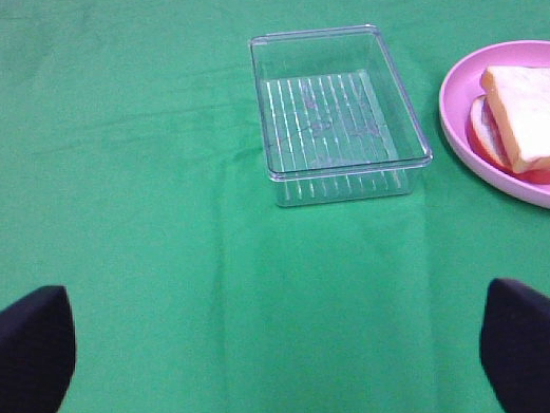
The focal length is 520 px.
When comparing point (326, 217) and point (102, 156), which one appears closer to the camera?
point (326, 217)

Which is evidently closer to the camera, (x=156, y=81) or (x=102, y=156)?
(x=102, y=156)

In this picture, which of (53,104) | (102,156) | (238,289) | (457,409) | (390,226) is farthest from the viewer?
(53,104)

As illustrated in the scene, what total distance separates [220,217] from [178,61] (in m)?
0.222

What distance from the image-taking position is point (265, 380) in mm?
360

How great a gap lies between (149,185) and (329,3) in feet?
1.117

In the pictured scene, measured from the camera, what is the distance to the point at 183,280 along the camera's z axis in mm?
408

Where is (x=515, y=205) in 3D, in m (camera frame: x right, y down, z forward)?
(0.204, -0.001, 0.445)

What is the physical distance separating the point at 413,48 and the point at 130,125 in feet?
1.052

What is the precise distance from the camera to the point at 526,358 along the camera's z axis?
0.105 metres

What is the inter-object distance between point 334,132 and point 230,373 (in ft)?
0.813

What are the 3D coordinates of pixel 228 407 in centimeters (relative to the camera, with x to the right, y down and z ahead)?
(-3.0, 13.1, 35.1)

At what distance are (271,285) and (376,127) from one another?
0.199 meters

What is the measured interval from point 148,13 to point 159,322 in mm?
412

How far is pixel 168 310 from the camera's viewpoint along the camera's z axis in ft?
1.291

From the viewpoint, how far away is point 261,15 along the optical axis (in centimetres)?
62.7

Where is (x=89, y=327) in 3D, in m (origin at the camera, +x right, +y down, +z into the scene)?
(-0.135, 0.088, 0.386)

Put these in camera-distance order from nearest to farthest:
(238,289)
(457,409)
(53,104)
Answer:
(457,409) < (238,289) < (53,104)

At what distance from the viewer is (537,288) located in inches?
15.65

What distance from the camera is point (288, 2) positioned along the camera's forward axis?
2.105ft

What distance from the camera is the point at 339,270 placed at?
1.346 feet

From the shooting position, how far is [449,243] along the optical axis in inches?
16.66

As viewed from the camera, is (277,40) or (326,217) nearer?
(326,217)
